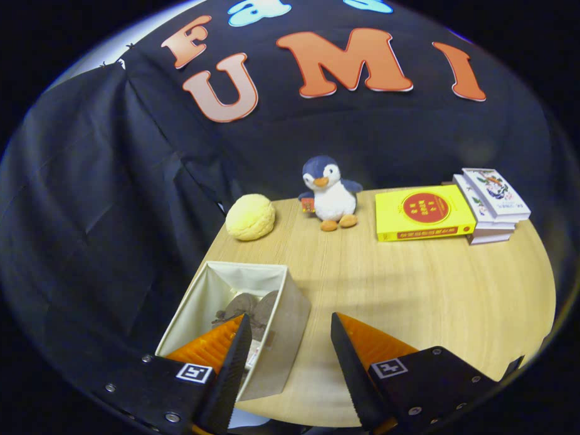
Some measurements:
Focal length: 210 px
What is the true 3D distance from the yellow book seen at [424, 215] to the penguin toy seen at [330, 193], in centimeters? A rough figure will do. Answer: Approximately 26 cm.
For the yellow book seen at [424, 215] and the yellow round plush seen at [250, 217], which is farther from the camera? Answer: The yellow round plush.
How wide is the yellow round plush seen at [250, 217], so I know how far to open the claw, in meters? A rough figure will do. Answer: Approximately 0.15 m.
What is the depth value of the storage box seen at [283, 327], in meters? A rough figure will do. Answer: Approximately 0.28 m.
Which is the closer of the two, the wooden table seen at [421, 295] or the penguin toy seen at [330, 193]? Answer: The wooden table.
